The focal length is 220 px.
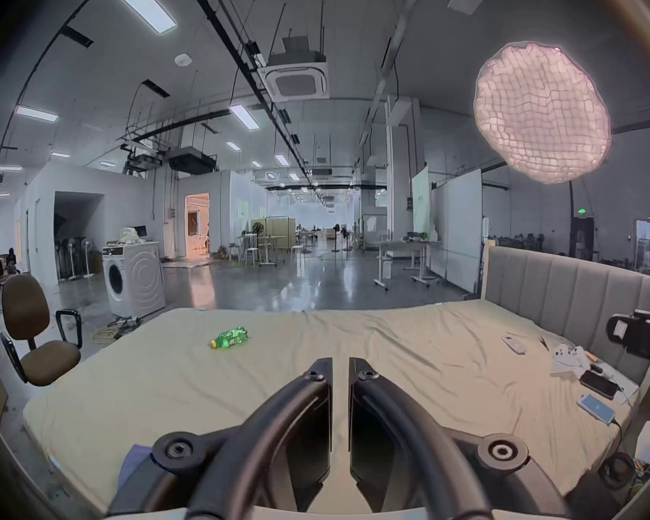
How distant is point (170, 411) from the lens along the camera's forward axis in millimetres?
406

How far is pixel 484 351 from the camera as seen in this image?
2.117 feet

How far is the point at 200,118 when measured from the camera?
4.116 metres

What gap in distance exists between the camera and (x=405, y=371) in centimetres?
61.2

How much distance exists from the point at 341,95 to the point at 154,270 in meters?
6.511

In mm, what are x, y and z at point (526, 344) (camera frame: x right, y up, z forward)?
(808, -343, 607)

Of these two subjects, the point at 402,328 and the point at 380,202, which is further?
the point at 380,202

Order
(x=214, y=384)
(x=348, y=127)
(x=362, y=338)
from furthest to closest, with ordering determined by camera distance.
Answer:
(x=348, y=127), (x=362, y=338), (x=214, y=384)

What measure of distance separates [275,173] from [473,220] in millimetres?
6516

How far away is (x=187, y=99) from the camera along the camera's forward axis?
4.324 metres

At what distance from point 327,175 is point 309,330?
7.269 m

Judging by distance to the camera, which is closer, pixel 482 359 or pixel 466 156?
pixel 482 359

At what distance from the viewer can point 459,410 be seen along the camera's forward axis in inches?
16.00

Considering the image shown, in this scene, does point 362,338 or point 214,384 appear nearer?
point 214,384

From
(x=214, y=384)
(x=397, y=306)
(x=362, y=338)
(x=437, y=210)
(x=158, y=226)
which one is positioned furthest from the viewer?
(x=158, y=226)

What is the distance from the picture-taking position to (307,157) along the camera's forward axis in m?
7.882

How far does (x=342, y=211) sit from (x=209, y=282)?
4850 mm

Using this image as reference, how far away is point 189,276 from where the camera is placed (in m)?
4.484

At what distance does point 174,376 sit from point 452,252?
3.823 m

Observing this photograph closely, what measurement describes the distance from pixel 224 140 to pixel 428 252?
732.6cm

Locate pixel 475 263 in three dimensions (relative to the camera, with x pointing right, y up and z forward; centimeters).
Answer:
(207.4, -3.7, 262.7)

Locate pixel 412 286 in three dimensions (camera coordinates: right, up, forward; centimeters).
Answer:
(142.7, -42.7, 343.1)

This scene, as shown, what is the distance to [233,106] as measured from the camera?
349.1 centimetres
